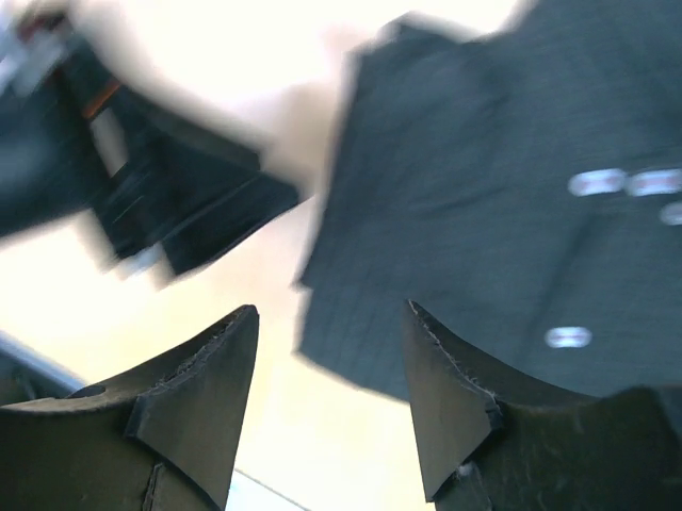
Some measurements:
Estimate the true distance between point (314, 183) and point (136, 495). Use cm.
Somewhere around 24cm.
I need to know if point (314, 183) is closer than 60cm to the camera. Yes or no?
Yes.
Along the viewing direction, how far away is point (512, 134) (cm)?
Approximately 20cm.
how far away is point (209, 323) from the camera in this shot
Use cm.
Close to 35cm.
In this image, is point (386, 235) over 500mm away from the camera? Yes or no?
No.
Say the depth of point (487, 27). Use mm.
It's 229mm away.
